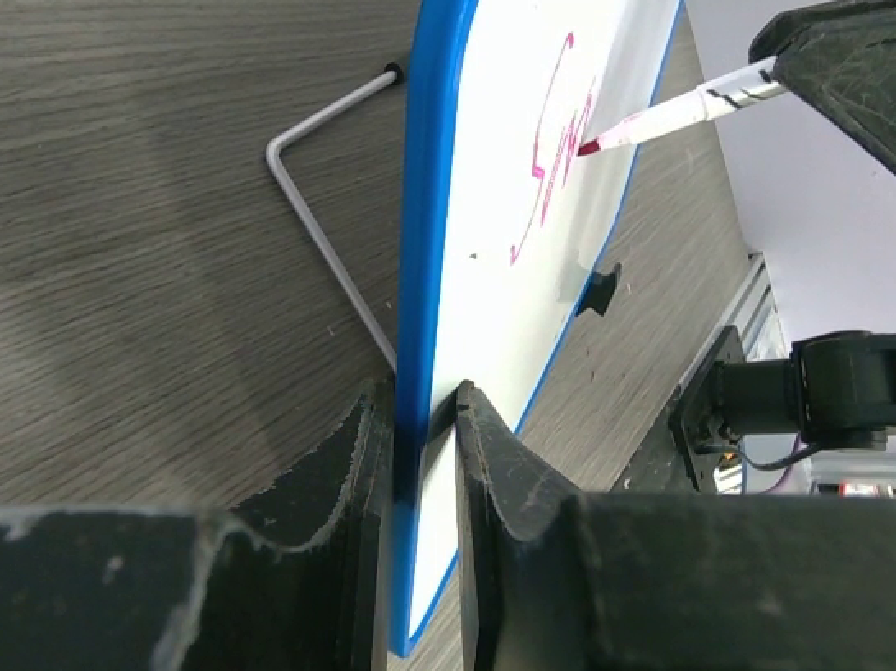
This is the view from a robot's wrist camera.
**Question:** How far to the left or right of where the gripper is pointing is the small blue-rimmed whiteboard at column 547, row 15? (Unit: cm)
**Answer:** Estimate: 2.3 centimeters to the right.

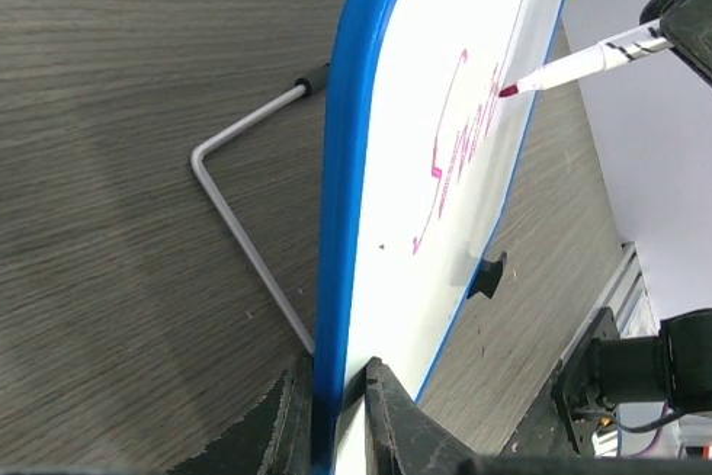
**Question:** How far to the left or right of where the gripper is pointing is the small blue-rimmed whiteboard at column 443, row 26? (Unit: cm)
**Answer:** Estimate: 2.3 centimeters to the right.

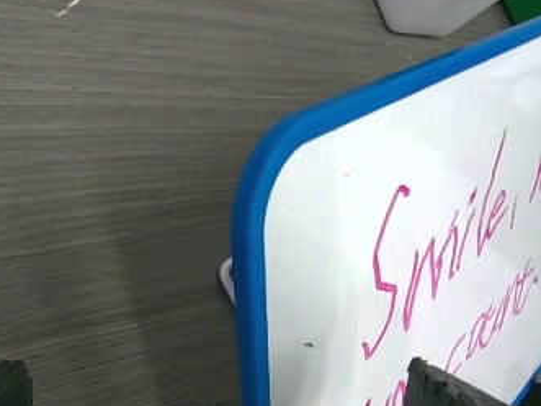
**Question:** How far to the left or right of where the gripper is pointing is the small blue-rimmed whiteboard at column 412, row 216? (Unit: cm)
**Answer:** Estimate: 5.8 centimeters to the right.

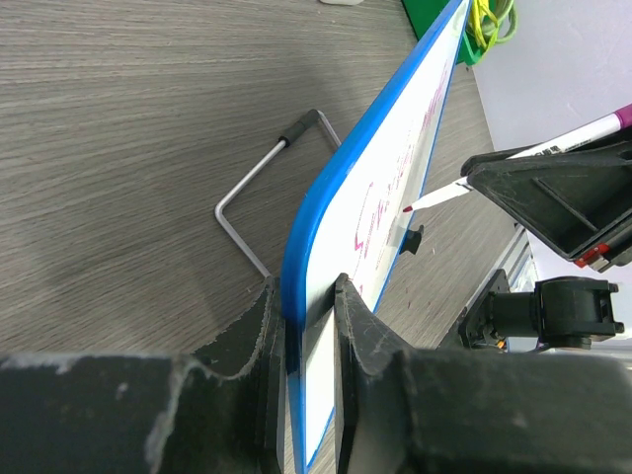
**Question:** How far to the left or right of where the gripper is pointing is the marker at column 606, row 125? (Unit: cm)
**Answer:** Estimate: 16.8 centimeters to the right.

